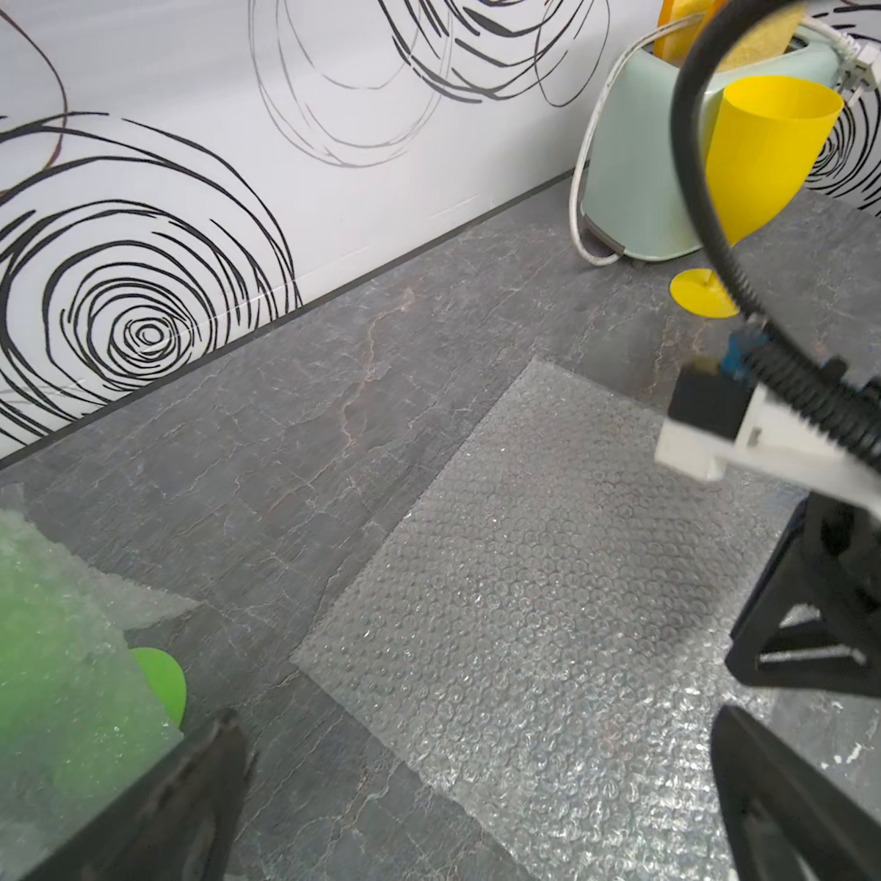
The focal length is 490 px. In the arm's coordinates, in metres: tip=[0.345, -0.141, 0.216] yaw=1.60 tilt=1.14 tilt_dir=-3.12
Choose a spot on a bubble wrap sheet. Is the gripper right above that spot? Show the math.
Bubble wrap sheet: at (522, 644)
Spot straight below the gripper: (477, 808)
Offset right in the picture: about 0.028 m
Offset up in the picture: about 0.079 m
Picture right, in the arm's axes = (cos(yaw), sin(yaw)) = (cos(1.60), sin(1.60)) = (-0.029, 1.000)
Picture up, in the arm's axes = (-sin(yaw), cos(yaw)) = (-1.000, -0.029)
Move = offset right * picture right + offset up * picture up = 0.028 * (-0.029, 1.000) + 0.079 * (-1.000, -0.029) = (-0.080, 0.026) m
Target = tip + move = (0.345, -0.141) + (-0.080, 0.026) = (0.265, -0.115) m
Distance to move = sqrt((-0.080)^2 + 0.026^2) = 0.084 m
Lined up (within 0.02 m)? 0.084 >= 0.02, so no
